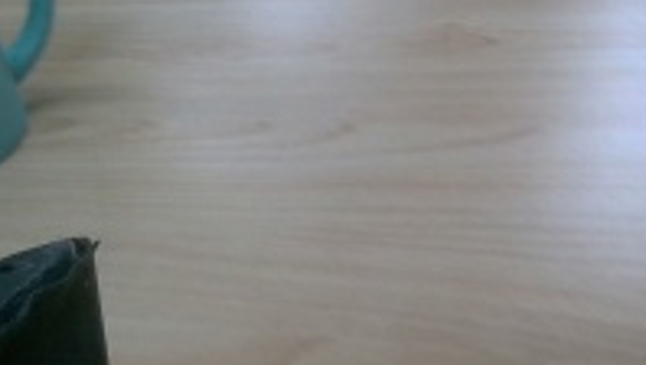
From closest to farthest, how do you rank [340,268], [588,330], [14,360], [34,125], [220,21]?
[14,360] → [588,330] → [340,268] → [34,125] → [220,21]

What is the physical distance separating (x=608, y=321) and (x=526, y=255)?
3.0cm

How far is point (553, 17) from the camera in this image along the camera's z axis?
11.69 inches

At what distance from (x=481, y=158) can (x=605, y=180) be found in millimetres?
41

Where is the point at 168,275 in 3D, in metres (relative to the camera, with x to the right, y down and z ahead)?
(-0.045, 0.028, 0.215)

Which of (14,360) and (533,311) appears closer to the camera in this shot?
(14,360)

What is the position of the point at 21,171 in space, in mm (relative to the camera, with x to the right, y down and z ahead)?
(-111, -4, 276)

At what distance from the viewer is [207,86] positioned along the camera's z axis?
0.992 ft

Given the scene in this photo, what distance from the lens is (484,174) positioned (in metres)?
0.23

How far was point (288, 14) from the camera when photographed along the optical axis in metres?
0.34

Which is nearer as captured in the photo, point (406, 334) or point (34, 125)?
point (406, 334)

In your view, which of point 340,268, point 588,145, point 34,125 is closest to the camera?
point 340,268

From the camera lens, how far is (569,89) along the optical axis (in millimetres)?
253

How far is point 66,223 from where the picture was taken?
9.60 inches

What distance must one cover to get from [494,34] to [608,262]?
138 mm

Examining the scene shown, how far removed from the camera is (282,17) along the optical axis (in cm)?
34.1

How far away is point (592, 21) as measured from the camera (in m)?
0.29

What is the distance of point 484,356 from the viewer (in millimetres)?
170

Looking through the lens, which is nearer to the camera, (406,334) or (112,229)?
(406,334)

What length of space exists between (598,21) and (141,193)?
19.4cm

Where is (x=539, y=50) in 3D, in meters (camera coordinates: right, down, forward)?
(0.087, -0.053, 0.279)

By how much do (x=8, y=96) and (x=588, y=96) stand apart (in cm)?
21.6

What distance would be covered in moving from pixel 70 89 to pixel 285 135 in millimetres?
114
